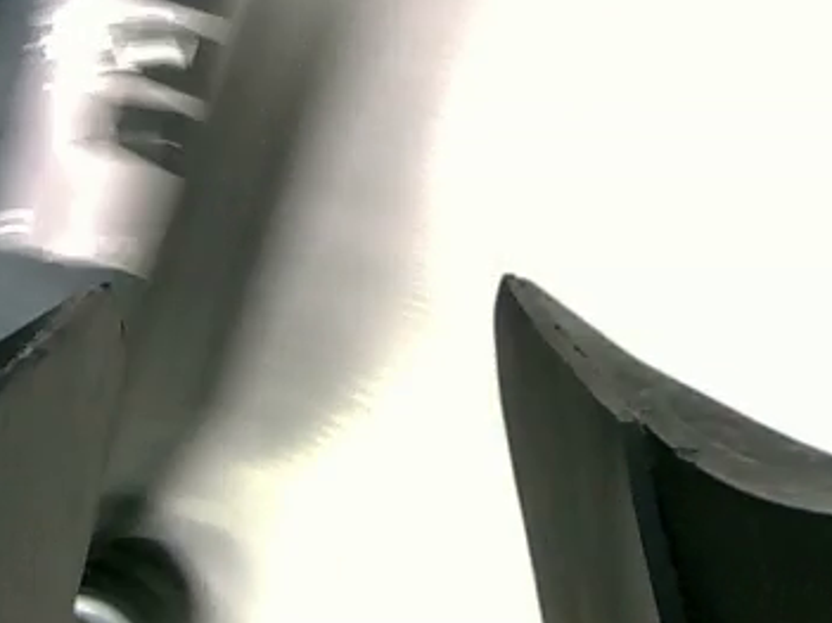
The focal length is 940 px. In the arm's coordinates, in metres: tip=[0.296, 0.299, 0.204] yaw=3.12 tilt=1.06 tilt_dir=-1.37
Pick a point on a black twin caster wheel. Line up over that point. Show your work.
Black twin caster wheel: at (133, 605)
Where the gripper would land: (525, 309)
Offset right in the picture: about -0.130 m
Offset up in the picture: about -0.098 m
Picture right, in the arm's axes = (cos(yaw), sin(yaw)) = (cos(3.12), sin(3.12)) = (-1.000, 0.022)
Picture up, in the arm's axes = (-sin(yaw), cos(yaw)) = (-0.022, -1.000)
Move = offset right * picture right + offset up * picture up = -0.130 * (-1.000, 0.022) + (-0.098) * (-0.022, -1.000) = (0.132, 0.095) m
Target = tip + move = (0.296, 0.299) + (0.132, 0.095) = (0.428, 0.394) m
Length of the move = sqrt(0.132^2 + 0.095^2) = 0.163 m
Lined up before the move (within 0.02 m)? 0.163 >= 0.02, so no
